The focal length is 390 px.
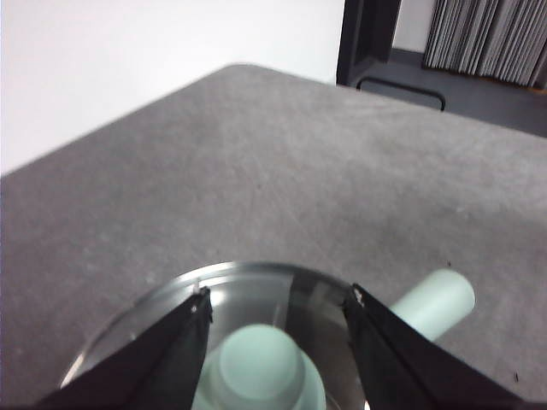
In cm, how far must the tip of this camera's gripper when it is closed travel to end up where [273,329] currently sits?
2.2

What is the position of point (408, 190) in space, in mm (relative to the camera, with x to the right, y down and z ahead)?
(171, -21, 519)

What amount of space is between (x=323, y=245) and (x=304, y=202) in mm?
76

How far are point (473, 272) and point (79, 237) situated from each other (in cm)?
42.4

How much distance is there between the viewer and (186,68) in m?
0.72

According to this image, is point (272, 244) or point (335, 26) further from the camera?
point (335, 26)

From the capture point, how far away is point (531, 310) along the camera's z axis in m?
0.38

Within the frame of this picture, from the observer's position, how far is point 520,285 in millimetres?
402

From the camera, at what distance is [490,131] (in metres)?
0.66

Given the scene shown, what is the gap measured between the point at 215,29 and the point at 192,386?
76.0cm

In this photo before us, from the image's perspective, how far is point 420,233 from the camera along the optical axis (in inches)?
17.91

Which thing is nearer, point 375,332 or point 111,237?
point 375,332

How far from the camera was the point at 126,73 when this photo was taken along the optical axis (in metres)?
0.61

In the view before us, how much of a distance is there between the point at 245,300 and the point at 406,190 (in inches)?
14.53

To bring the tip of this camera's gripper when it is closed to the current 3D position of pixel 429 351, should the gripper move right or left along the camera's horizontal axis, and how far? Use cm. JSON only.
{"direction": "right", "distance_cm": 3.0}

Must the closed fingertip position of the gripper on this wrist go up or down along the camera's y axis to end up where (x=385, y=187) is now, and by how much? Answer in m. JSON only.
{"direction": "up", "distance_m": 0.054}

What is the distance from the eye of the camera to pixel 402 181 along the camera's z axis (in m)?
0.54

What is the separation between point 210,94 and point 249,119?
4.62 inches

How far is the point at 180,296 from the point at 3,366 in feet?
0.72

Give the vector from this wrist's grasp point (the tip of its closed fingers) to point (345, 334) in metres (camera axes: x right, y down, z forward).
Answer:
(0.033, 0.037, 0.078)

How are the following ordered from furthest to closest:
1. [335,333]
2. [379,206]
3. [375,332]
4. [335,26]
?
[335,26] → [379,206] → [335,333] → [375,332]

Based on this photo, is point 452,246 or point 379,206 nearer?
point 452,246

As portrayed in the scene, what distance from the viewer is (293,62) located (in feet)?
3.56

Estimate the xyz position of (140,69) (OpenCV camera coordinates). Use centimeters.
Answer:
(-22.4, -21.9, 62.9)

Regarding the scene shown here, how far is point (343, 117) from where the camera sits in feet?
2.20

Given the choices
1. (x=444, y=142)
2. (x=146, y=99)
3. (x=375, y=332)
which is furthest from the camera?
(x=146, y=99)

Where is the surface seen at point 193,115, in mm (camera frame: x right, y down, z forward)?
(-144, -150, 648)
